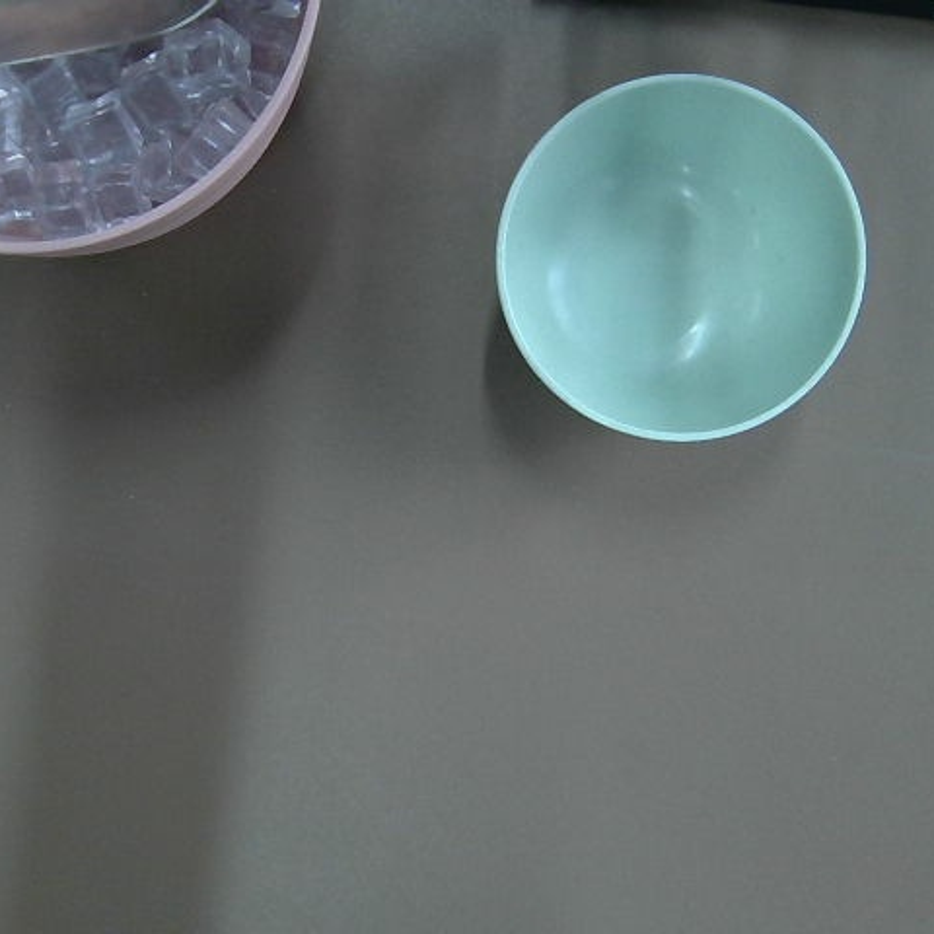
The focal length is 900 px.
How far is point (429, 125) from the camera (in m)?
0.39
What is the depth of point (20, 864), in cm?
39.0
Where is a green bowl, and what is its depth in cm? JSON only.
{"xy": [682, 234], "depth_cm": 38.3}
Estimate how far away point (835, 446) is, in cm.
39.0
